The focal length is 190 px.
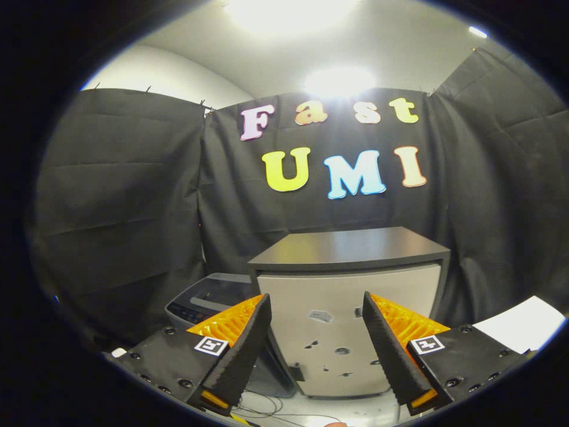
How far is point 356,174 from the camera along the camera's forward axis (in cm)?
101.2

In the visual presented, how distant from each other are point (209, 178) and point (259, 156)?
0.362m

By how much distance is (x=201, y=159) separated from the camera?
1.214 metres

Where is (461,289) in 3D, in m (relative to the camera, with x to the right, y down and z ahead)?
(0.881, 0.451, 0.603)

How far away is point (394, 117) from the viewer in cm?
92.6

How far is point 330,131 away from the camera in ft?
3.485

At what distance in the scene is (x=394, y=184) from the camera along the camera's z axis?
3.088ft

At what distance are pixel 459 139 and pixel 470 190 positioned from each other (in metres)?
0.341

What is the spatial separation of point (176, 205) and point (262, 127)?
786mm

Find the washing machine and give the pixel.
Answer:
(205, 299)

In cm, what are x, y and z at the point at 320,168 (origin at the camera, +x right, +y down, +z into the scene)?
(20.2, -30.2, 107.9)

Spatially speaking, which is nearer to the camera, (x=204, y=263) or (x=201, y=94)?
(x=204, y=263)

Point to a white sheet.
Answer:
(520,326)

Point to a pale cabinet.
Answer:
(351, 320)

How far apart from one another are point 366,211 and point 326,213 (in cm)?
22.6

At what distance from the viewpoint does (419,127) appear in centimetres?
86.6

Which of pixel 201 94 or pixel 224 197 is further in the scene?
pixel 201 94

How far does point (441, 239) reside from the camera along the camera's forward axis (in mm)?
833

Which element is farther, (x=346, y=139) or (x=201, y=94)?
(x=201, y=94)

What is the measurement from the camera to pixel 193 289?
0.658 metres
